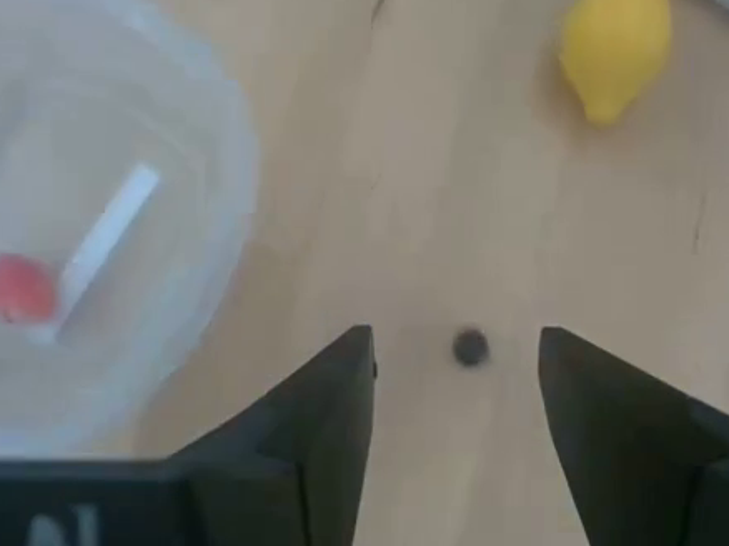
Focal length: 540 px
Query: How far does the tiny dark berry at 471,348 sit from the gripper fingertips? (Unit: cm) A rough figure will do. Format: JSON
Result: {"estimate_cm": 12}
